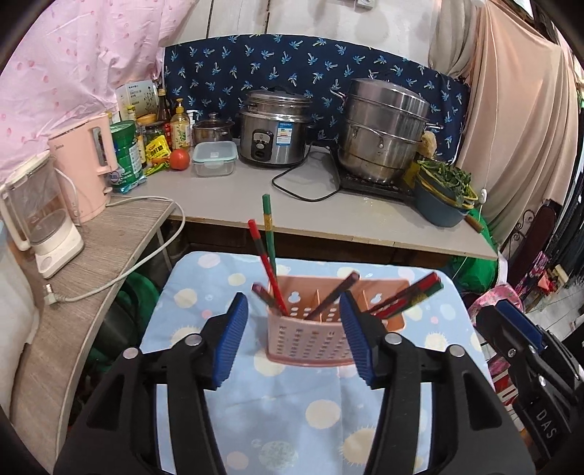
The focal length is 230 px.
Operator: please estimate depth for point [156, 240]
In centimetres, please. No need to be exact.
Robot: ~53 centimetres
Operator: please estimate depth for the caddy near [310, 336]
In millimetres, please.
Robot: ~248 millimetres
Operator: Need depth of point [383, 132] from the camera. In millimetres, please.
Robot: ~557 millimetres
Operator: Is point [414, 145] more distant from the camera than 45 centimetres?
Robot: Yes
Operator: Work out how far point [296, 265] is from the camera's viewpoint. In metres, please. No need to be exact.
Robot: ~0.48 metres
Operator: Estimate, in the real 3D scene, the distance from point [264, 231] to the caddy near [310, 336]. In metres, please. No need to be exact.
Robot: ~0.32 metres
